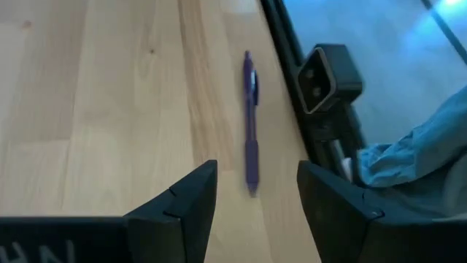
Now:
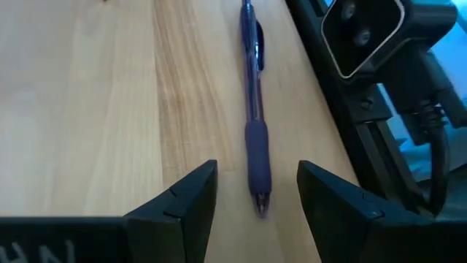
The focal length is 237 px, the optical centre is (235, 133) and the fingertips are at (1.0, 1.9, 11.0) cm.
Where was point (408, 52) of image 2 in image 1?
[339, 104]
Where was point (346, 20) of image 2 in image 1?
[309, 78]
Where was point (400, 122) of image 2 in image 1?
[338, 142]
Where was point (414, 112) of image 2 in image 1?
[343, 138]
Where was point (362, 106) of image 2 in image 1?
[319, 131]
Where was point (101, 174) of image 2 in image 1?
[157, 175]
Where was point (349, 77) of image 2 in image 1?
[310, 113]
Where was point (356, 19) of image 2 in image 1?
[313, 80]
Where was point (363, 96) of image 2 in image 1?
[319, 124]
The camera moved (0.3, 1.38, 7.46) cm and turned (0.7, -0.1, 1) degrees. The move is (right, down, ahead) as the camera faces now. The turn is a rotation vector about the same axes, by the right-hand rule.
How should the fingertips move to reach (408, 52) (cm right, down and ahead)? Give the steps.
Same point in image 1: (339, 104)
Lens distortion: small
With the camera's turn undone = (339, 104) rotated by (-0.7, 0.1, -1) degrees = (339, 105)
Parallax in x = 339 - 408 = -69 px
Pixels from centre = 339 - 235 = 104 px
Depth = (focal length · move right - pixels from centre · move ahead) / parallax = (237 · 0.3 - 104 · 7.46) / (-69) = (71.1 - 775.84) / (-69) = -704.74 / (-69) = 10.2 cm
Right of the camera ≈ 7.6 cm
Down from the camera ≈ -3.6 cm
Offset = (right, down, depth) - fingertips = (7.6, -3.6, 10.2) - (1.0, 1.9, 11.0) = (6.6, -5.5, -0.8) cm
Is that point where the fingertips would close? no
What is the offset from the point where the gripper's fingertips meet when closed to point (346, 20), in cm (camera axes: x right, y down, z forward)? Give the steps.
Same point in image 1: (309, 78)
Lens distortion: small
With the camera's turn undone = (309, 78) rotated by (-0.7, 0.1, -1) degrees = (308, 80)
Parallax in y = 80 - 20 = 60 px
Pixels from centre = 80 - 133 = -53 px
Depth = (focal length · move down - pixels from centre · move ahead) / parallax = (237 · 1.38 - (-53) · 7.46) / 60 = (327.06 - (-395.38)) / 60 = 722.44 / 60 = 12.0 cm
Right of the camera = (x - centre x) · depth / focal length = (346 - 235) · 12.0 / 237 = 5.6 cm
Down from the camera = (y - centre y) · depth / focal length = (20 - 133) · 12.0 / 237 = -5.7 cm
Offset = (right, down, depth) - fingertips = (5.6, -5.7, 12.0) - (1.0, 1.9, 11.0) = (4.6, -7.6, 1.0) cm
Is that point where the fingertips would close? no
